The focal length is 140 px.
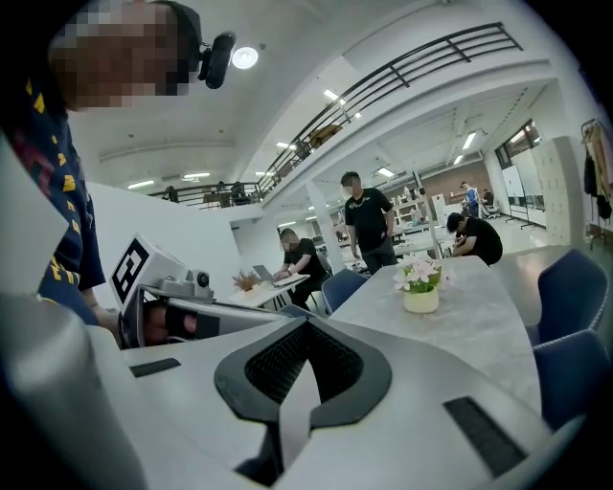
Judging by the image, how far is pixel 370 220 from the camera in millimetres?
1435

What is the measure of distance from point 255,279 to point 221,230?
77.15 inches

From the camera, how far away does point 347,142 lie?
2.244 metres

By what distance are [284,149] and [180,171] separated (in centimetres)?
408.9

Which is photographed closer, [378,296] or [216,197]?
[378,296]

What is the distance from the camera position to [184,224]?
6.971ft

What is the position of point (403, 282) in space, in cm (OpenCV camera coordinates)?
(31.7, 11.4, 42.1)

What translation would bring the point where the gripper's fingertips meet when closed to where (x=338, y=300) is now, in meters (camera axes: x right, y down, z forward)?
(0.175, 0.233, 0.646)

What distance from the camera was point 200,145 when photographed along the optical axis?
3591 millimetres

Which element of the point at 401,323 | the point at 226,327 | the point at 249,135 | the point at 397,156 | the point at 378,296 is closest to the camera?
the point at 226,327

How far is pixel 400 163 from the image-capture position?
3.465m

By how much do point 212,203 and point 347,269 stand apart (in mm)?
4749

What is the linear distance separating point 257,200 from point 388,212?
4607 mm

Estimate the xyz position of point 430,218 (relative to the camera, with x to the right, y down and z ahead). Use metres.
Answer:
(1.948, -0.473, 1.870)

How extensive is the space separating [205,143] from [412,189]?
603.8 centimetres

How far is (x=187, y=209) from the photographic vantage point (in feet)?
7.227

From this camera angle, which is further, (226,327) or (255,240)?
(255,240)

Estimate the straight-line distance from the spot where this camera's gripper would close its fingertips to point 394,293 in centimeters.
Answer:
68.3

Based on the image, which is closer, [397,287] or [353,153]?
[397,287]

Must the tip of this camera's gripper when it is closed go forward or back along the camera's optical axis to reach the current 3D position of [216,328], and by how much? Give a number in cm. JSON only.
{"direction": "back", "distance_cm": 2.0}

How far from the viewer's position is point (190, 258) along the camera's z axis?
211.8cm

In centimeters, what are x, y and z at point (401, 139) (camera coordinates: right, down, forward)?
(200.7, -233.4, 233.0)

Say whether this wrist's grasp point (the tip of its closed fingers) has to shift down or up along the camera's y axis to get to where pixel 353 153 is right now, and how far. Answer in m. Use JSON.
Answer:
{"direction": "up", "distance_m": 1.878}

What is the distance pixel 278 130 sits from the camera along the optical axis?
3.721 m

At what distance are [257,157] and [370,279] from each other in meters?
5.618

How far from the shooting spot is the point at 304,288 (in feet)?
5.874

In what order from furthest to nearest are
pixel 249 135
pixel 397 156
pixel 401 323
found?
pixel 249 135, pixel 397 156, pixel 401 323
